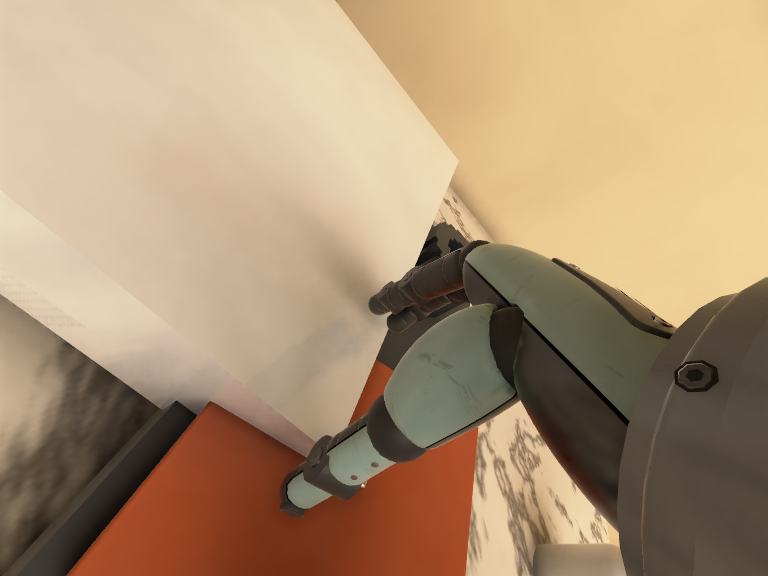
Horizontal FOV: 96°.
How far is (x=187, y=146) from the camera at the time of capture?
165 millimetres

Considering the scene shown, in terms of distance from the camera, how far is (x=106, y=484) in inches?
5.16

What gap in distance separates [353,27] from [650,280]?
2.332ft

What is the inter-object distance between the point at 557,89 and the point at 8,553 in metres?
0.749

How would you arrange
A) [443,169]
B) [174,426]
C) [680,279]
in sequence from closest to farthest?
1. [174,426]
2. [443,169]
3. [680,279]

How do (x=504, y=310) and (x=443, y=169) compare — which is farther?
(x=443, y=169)

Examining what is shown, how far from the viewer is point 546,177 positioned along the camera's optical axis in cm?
65.0

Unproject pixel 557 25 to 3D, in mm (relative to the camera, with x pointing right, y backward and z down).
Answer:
(262, -525, -397)

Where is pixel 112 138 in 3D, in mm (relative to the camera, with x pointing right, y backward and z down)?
(-110, -140, -60)

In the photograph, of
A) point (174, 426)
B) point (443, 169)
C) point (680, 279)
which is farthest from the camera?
point (680, 279)

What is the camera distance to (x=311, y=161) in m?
0.231

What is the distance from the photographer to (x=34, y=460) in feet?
0.508

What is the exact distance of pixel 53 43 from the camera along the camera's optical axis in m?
0.141

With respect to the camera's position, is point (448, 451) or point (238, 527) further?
point (448, 451)

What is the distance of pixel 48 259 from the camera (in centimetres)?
12.2

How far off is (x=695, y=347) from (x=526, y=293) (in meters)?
0.037

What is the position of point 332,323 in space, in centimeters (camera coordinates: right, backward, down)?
(-2.7, -17.9, 1.8)

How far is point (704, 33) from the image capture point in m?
0.486

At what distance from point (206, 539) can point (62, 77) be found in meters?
0.184

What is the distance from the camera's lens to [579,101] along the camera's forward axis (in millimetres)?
570

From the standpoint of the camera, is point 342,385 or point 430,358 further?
point 342,385

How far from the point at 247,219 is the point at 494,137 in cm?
59.1

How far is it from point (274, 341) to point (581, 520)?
0.544m
